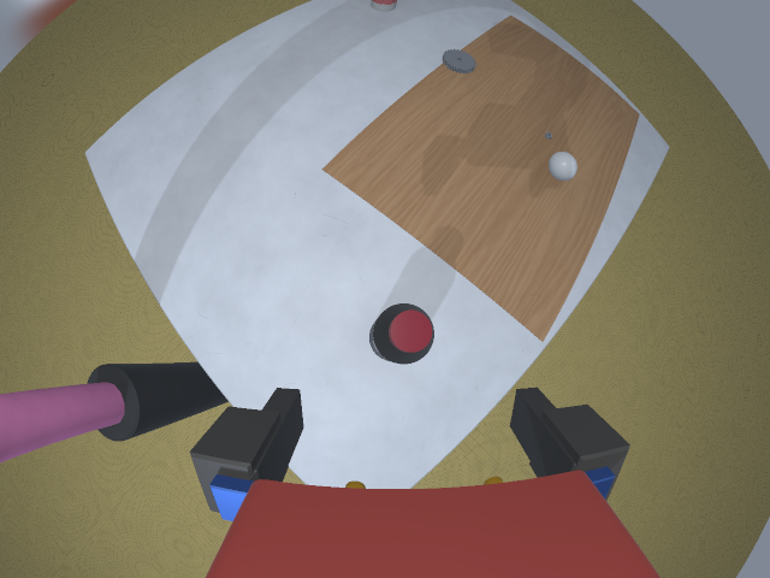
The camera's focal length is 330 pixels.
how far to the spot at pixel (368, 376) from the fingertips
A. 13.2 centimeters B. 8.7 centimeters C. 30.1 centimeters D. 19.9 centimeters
D
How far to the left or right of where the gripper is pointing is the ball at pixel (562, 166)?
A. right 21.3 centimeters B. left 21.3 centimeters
A
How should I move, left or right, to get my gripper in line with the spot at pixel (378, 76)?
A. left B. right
A
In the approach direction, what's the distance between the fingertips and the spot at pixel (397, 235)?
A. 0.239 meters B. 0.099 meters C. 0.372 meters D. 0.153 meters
A
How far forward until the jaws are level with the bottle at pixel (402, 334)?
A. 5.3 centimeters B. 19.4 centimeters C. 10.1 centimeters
C
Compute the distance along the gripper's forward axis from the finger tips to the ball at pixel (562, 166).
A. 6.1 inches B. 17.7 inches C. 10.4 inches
C
